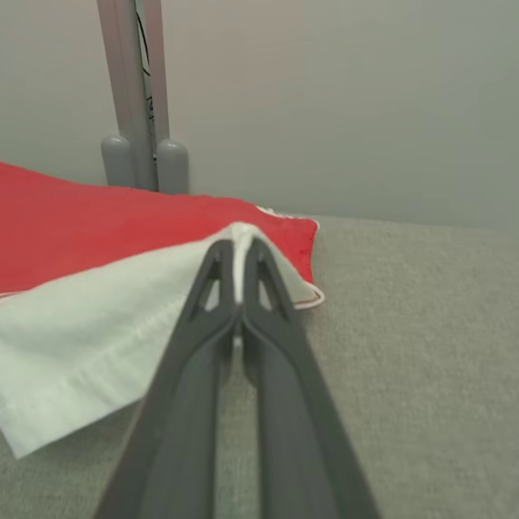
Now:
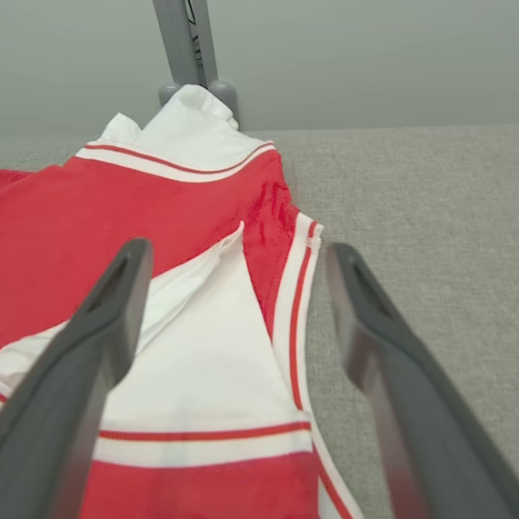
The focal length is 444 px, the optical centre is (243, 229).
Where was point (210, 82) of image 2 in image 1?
[161, 140]
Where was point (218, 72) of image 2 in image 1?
[170, 131]
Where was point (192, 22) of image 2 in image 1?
[146, 72]
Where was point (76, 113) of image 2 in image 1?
[5, 154]
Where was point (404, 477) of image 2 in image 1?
on the gripper
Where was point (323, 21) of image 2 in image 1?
[287, 91]
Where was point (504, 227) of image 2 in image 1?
[493, 373]
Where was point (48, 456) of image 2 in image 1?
on the gripper
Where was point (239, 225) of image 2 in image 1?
moved
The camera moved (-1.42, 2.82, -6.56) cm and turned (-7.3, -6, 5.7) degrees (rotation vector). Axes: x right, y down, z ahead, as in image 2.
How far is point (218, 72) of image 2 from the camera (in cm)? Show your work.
Same point in image 1: (170, 131)
Lens distortion: small
Corrected for the turn = (170, 131) rotated by (7.3, 6, -5.7) degrees = (203, 77)
Parallax in x = 203 - 218 = -15 px
Pixels from centre = 203 - 243 = -40 px
Depth = (focal length * move right - pixels from centre * move ahead) / parallax = (444 * (-1.42) - (-40) * (-6.56)) / (-15) = (-630.48 - 262.4) / (-15) = -892.88 / (-15) = 59.5 cm
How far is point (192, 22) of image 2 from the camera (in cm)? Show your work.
Same point in image 1: (146, 72)
Lens distortion: small
Corrected for the turn = (146, 72) rotated by (7.3, 6, -5.7) degrees = (172, 18)
Parallax in x = 172 - 192 = -20 px
Pixels from centre = 172 - 243 = -71 px
Depth = (focal length * move right - pixels from centre * move ahead) / parallax = (444 * (-1.42) - (-71) * (-6.56)) / (-20) = (-630.48 - 465.76) / (-20) = -1096.24 / (-20) = 54.8 cm
